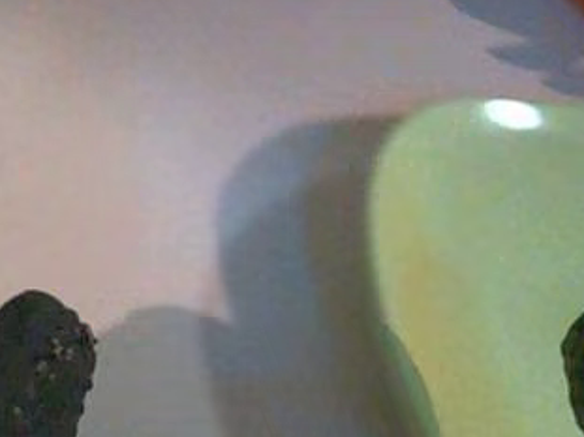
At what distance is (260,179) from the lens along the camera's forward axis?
0.189m

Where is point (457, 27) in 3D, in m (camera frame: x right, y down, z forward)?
(0.059, -0.068, 0.284)

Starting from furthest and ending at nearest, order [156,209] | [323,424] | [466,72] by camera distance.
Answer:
[466,72], [156,209], [323,424]

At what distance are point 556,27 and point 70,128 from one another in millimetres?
198

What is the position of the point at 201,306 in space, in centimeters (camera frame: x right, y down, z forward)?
(-1.9, 1.9, 15.5)

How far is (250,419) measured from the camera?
0.453 ft

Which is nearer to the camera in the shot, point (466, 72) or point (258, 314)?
point (258, 314)

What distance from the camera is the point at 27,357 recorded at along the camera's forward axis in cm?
7.9

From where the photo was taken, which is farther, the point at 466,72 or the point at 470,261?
the point at 466,72

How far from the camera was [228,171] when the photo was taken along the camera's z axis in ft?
0.621

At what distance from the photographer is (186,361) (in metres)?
0.145

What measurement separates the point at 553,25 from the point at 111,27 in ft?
0.556

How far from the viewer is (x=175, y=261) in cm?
16.3

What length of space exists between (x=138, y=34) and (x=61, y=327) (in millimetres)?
157

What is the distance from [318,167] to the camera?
0.198 m

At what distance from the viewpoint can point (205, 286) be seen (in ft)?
0.523

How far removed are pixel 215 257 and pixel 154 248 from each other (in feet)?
0.043

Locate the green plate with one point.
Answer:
(541, 325)
